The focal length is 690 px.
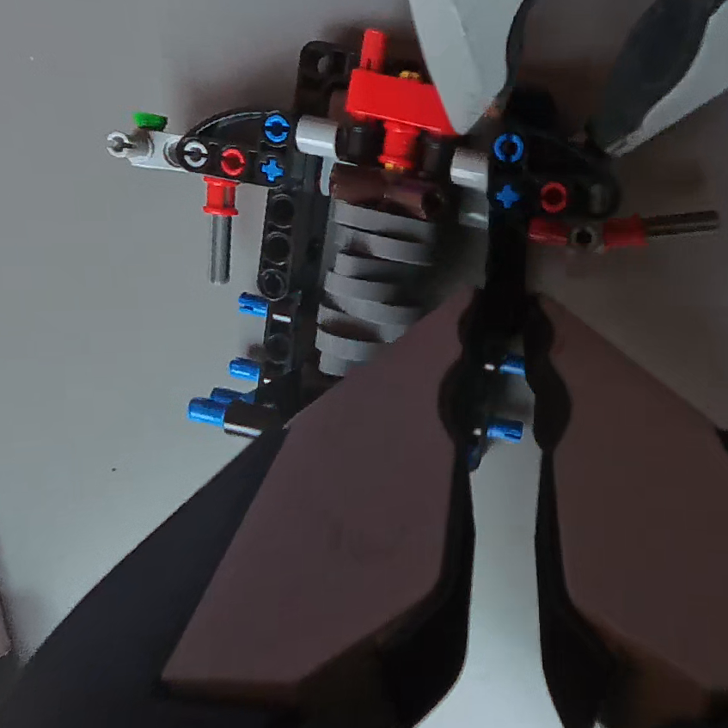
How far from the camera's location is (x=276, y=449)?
97 mm

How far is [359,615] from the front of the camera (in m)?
0.072

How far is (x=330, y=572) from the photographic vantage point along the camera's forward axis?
0.077 metres

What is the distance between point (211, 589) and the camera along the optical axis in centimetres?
7.8

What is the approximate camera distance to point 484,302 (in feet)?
0.424

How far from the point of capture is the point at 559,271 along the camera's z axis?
6.13 inches

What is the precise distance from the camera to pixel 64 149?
188 mm
